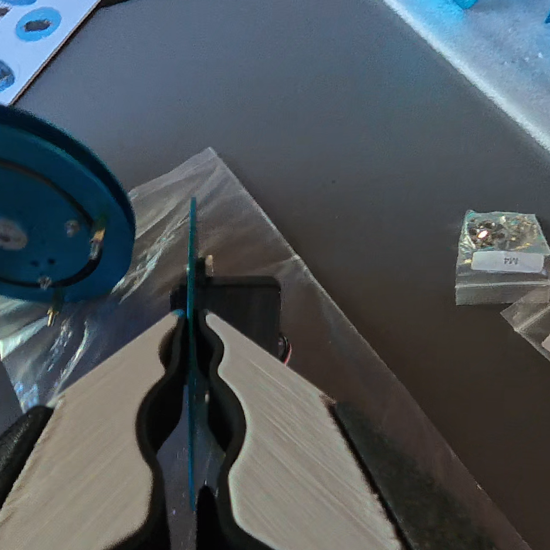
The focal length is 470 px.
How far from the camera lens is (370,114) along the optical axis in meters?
0.338

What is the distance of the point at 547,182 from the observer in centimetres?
30.3

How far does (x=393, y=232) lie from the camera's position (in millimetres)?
289

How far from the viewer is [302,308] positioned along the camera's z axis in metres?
0.262

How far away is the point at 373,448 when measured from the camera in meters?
0.085

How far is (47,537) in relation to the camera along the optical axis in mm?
58

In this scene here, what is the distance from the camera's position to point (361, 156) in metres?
0.319

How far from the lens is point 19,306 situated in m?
0.265

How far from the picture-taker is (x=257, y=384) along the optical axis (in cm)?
9.8
